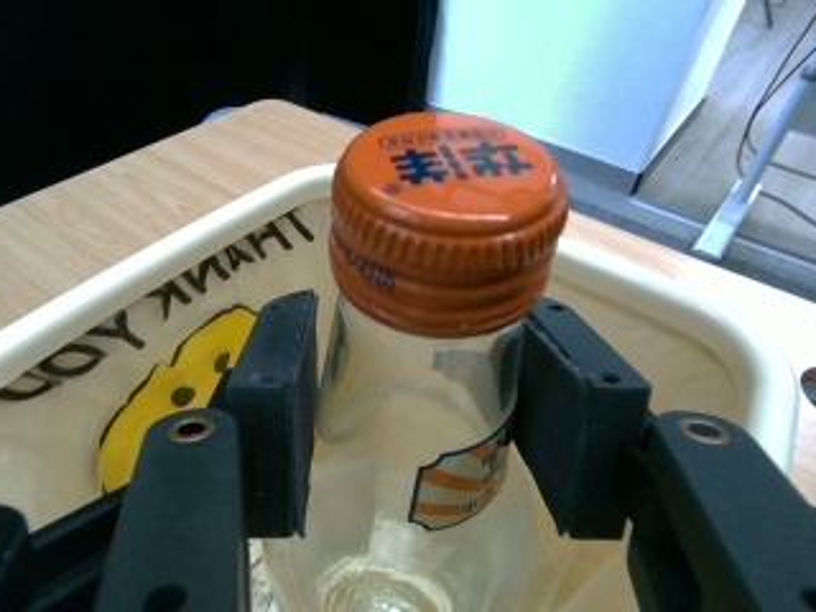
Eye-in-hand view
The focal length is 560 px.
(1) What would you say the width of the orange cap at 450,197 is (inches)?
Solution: 1.1 in.
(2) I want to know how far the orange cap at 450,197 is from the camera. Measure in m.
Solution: 0.067 m.
